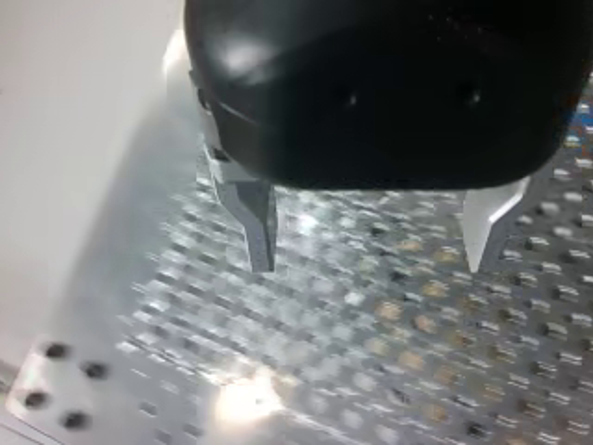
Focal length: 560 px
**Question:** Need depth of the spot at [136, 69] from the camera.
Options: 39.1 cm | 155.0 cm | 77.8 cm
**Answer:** 39.1 cm

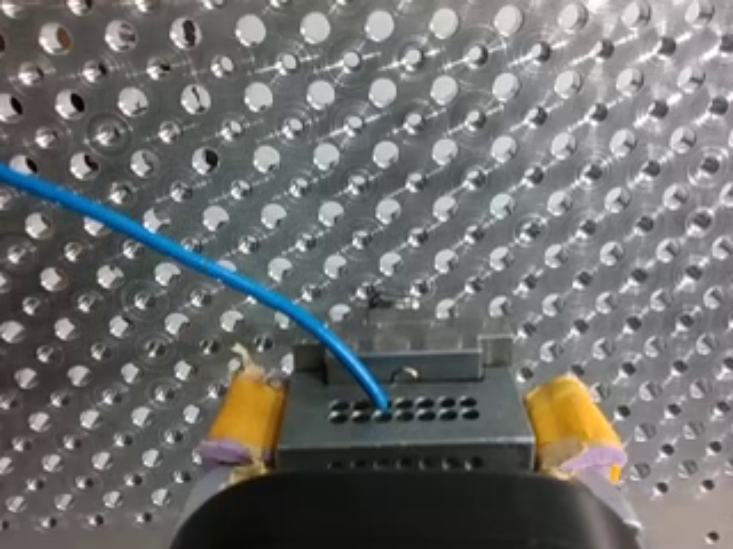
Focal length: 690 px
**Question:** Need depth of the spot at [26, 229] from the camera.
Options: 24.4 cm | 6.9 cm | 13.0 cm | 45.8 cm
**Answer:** 24.4 cm

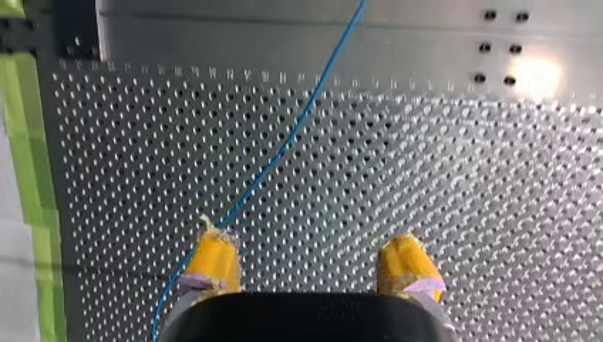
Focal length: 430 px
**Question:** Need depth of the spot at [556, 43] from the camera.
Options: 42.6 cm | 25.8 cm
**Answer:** 42.6 cm

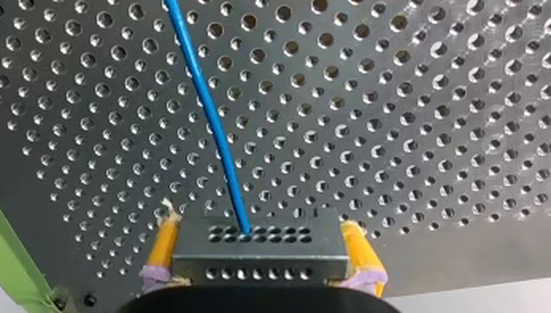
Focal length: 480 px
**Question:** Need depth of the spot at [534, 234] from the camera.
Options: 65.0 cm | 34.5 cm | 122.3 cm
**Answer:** 34.5 cm

